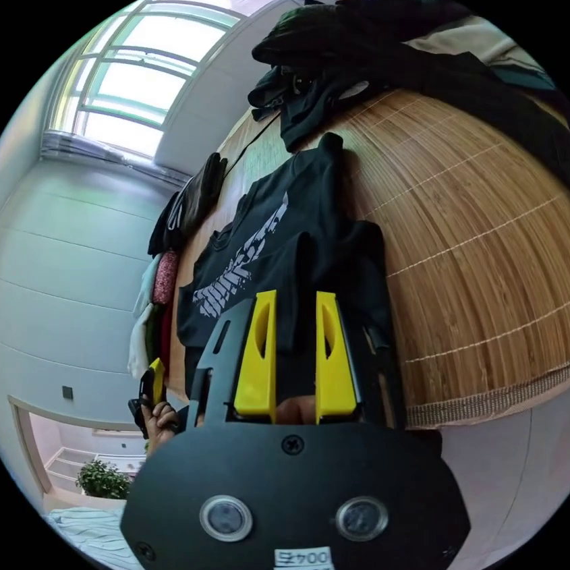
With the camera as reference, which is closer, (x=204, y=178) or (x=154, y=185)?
(x=204, y=178)

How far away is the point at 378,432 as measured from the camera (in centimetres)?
4.0

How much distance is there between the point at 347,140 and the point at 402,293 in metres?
0.234

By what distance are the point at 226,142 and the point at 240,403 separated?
142.0 cm

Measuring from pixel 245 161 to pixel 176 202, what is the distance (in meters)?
0.524

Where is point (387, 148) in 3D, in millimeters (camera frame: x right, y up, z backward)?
(111, 157, -163)

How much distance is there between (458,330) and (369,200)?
0.474ft

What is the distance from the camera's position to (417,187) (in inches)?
5.14

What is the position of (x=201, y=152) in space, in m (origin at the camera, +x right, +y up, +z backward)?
(-0.972, 1.532, -1.774)

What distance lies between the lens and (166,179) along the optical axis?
189.8 centimetres

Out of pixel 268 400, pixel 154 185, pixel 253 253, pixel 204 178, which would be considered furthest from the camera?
pixel 154 185

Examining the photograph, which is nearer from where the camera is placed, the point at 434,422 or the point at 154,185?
the point at 434,422

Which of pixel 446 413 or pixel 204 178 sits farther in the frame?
pixel 204 178

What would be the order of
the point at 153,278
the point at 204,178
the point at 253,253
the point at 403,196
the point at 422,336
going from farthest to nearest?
the point at 153,278, the point at 204,178, the point at 253,253, the point at 403,196, the point at 422,336

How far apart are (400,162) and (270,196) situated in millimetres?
216

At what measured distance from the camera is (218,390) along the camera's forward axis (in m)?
0.063

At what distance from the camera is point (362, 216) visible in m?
0.172

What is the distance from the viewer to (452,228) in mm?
103

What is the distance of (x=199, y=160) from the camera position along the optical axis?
1865mm

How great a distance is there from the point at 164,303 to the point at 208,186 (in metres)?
0.630

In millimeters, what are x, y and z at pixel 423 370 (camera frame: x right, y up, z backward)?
(93, -56, -96)

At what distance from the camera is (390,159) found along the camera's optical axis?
0.519 ft

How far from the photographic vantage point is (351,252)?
0.155 meters
